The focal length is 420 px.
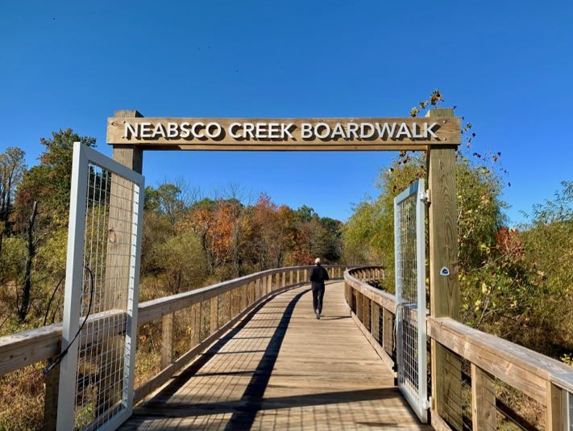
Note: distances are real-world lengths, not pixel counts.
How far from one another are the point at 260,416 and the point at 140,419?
3.35 ft

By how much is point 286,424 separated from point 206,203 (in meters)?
35.1

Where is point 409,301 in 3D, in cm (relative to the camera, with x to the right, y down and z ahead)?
(131, 91, 439)

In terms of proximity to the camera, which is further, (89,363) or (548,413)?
(89,363)

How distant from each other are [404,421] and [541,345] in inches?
426

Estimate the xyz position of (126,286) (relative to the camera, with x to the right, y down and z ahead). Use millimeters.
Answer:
(-1381, 607, 3591)

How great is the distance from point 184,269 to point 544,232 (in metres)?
18.8

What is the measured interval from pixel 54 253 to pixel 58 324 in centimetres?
1553

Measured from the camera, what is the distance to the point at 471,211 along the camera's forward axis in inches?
368

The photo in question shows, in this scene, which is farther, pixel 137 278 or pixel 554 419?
pixel 137 278

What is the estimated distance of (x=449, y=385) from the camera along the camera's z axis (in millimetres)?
3554

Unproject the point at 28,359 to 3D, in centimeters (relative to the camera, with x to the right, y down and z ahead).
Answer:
(-141, 79, 229)

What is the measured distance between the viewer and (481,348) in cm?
260

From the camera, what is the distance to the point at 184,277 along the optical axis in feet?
81.5

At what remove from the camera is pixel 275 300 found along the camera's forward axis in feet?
44.6

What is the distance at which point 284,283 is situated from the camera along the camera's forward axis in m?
18.9

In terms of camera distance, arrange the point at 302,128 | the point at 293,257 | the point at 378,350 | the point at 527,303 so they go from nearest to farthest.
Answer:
the point at 302,128
the point at 378,350
the point at 527,303
the point at 293,257

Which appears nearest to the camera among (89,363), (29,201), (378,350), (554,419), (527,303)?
(554,419)

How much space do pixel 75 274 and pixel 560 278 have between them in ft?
37.5

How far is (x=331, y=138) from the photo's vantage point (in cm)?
404

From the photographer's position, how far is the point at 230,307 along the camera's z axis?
887 centimetres

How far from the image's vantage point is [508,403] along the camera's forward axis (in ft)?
27.2

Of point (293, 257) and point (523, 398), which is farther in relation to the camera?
point (293, 257)
